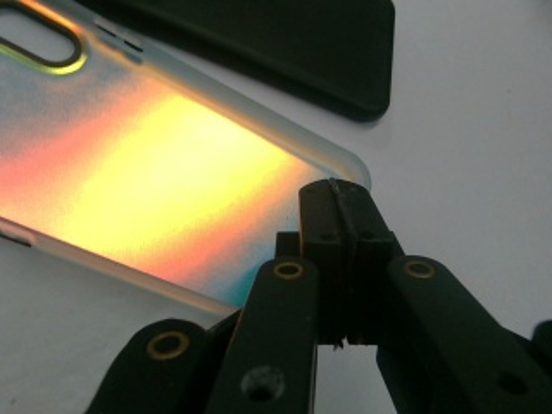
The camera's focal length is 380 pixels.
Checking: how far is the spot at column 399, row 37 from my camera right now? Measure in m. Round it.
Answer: 0.19 m
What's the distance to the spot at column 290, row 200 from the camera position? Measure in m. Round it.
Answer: 0.14 m
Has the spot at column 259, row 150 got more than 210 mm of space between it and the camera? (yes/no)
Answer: no
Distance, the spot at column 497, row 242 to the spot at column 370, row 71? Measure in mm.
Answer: 101 mm
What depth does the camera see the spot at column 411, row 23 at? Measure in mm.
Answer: 202 mm
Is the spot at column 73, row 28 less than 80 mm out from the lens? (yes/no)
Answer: no
